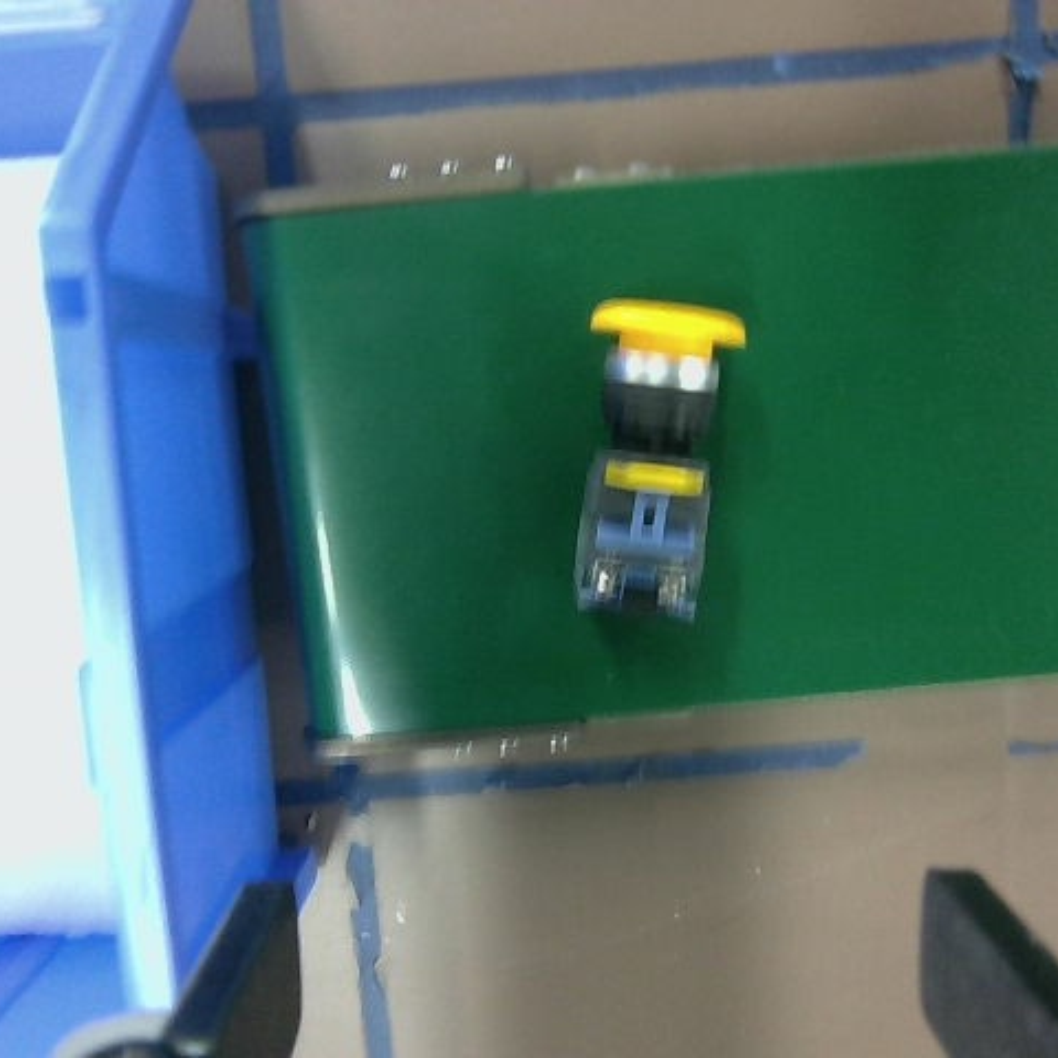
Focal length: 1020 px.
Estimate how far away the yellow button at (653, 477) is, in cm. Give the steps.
Actual span ≈ 2.8 cm
Edge pixels: (605, 471), (706, 484)
Span in pixels = √((706 − 605)² + (484 − 471)²) = 102 px
Distance = focal length × actual span ÷ span in pixels = 1020 × 2.8 ÷ 102 = 28.0 cm
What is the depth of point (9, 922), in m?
0.374
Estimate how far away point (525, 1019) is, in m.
0.404
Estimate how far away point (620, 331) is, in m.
0.293
